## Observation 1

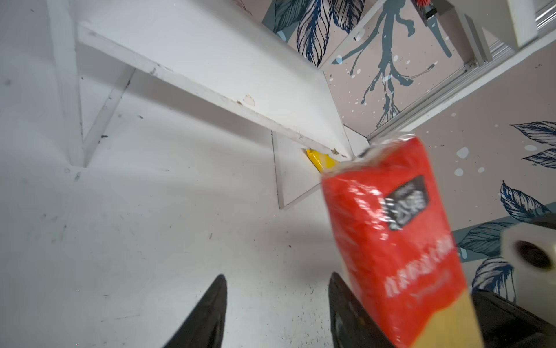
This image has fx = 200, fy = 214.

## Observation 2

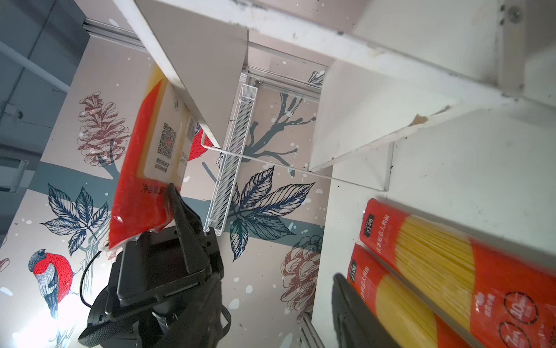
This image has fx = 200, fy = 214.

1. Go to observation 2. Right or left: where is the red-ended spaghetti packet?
right
